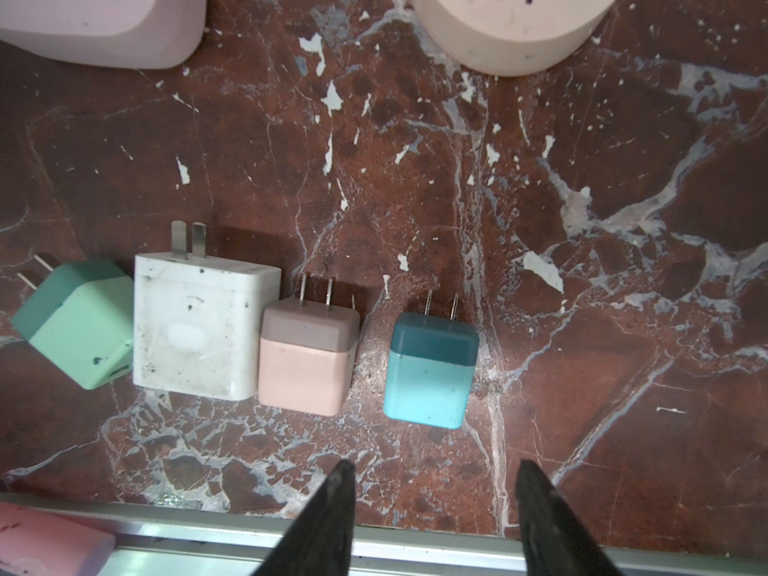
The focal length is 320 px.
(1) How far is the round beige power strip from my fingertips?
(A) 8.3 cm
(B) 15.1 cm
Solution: (B)
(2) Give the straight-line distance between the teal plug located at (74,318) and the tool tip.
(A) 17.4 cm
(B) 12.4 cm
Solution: (A)
